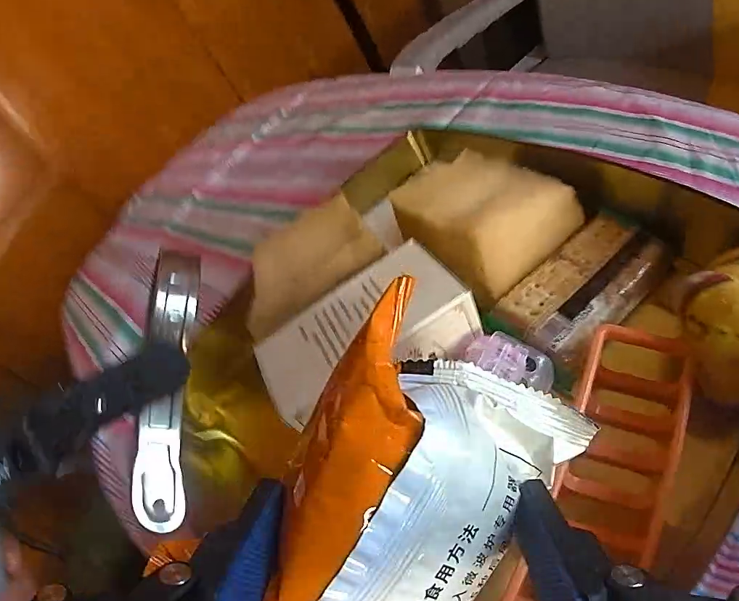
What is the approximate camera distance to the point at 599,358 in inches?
7.07

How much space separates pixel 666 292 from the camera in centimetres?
20.2

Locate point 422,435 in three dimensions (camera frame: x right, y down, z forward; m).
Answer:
(0.012, 0.030, 0.096)

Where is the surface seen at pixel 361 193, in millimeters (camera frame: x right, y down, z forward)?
(-6, -73, 299)

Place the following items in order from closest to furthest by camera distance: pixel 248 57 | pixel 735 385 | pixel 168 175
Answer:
pixel 735 385, pixel 168 175, pixel 248 57

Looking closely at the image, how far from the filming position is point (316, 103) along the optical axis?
62.0 cm

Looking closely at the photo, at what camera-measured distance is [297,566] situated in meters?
0.089

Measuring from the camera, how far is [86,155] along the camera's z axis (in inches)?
27.63

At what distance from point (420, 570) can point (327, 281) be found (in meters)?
0.158

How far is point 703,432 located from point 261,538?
18.9cm

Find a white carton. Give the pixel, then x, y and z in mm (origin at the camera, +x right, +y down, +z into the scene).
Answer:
[343, 324], at (-12, 11, 205)

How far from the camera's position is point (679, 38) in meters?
0.575

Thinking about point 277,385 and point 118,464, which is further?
point 118,464

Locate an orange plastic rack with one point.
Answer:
(626, 440)

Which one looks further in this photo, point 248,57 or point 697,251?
point 248,57

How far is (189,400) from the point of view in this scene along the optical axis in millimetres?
265

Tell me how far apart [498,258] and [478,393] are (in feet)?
0.376

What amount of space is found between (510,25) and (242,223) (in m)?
0.828

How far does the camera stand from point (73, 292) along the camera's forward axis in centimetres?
64.2

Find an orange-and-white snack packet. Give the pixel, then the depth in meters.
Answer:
(401, 512), 0.091 meters

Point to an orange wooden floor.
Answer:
[38, 77]

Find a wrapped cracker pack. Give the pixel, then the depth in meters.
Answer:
(590, 273), 0.210 meters
